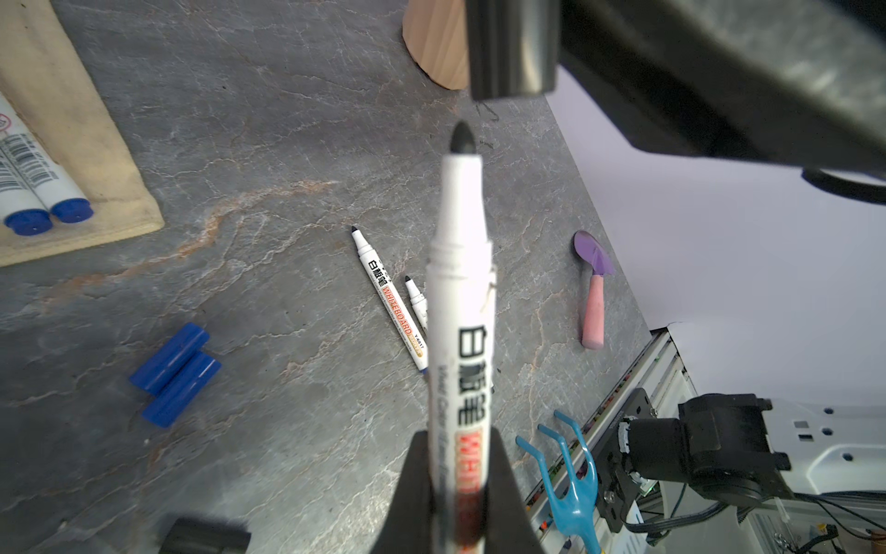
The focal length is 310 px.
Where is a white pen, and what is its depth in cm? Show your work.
Pixel: (459, 268)
Opposite edges: (428, 337), (493, 337)
Apparent size = 493 − 428 = 65 px
Actual size ≈ 1.2 cm
Depth = focal length × actual size ÷ apparent size = 310 × 1.2 ÷ 65 = 5.7 cm
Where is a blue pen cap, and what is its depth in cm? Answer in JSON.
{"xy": [155, 374], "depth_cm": 15.2}
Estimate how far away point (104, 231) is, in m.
0.160
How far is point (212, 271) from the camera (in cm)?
18.9
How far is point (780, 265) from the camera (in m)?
0.495
